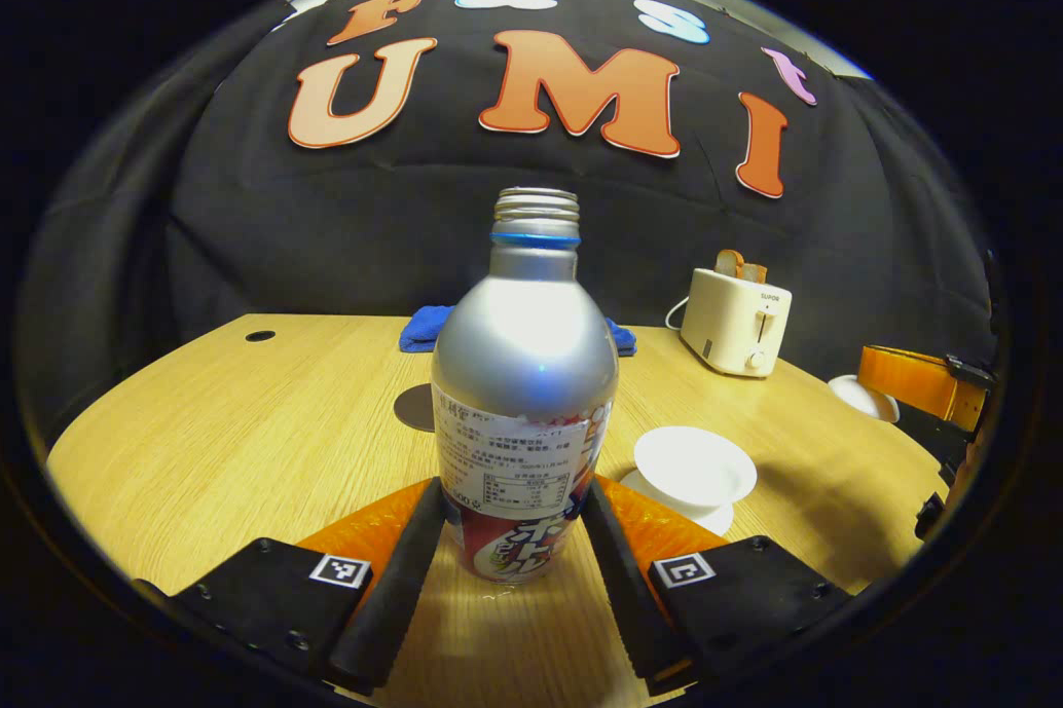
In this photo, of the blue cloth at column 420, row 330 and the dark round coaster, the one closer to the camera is the dark round coaster.
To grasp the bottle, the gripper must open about 5.4 centimeters.
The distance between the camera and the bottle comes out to 8.1 centimeters.
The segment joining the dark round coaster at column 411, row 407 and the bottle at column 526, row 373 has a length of 22.3 centimeters.
